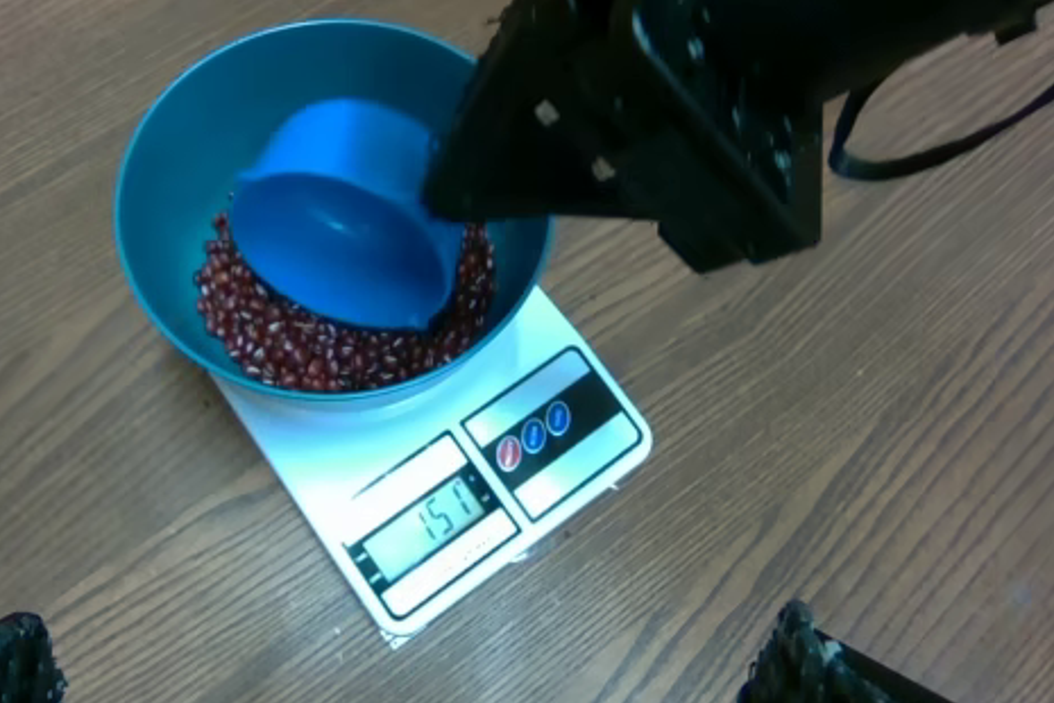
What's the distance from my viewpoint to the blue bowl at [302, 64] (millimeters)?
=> 318
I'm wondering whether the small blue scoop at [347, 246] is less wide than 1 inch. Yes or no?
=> No
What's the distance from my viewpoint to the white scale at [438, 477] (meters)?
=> 0.327
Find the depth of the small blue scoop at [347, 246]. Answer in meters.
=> 0.280
